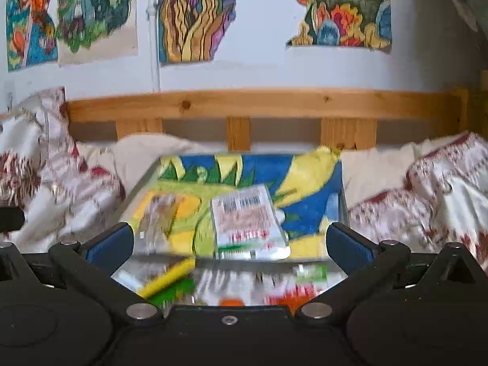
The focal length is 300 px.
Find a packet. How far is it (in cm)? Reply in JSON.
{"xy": [246, 217], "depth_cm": 45.4}
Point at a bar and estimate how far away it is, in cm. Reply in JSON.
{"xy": [158, 217], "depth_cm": 42.7}
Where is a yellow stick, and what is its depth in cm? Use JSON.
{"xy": [166, 277], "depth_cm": 31.9}
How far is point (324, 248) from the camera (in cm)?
37.6
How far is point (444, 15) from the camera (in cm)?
50.1
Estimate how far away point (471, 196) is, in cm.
29.8
